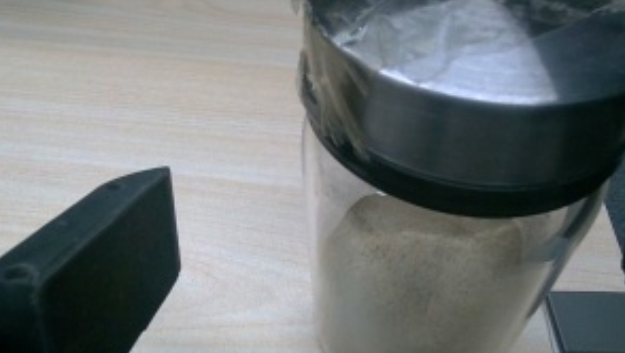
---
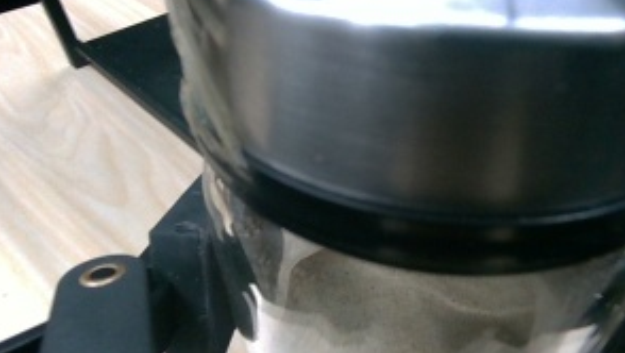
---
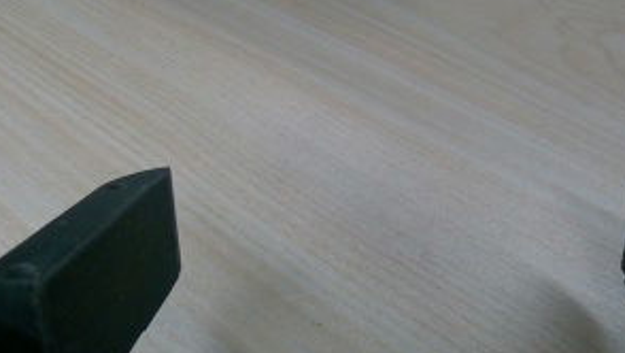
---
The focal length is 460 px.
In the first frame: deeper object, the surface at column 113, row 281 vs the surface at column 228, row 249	surface at column 228, row 249
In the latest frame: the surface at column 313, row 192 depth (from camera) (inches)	5.0
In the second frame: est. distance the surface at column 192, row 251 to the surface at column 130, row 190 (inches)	8.1
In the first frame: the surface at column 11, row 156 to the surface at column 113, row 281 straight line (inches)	5.2
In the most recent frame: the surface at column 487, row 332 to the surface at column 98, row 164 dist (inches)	4.5
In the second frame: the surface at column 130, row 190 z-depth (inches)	10.4
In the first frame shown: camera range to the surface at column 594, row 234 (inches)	5.4
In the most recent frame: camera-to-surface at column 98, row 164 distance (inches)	5.5
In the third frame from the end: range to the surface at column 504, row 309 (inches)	2.8
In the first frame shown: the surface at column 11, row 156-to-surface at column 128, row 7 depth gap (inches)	3.0
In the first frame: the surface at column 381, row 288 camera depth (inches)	2.8
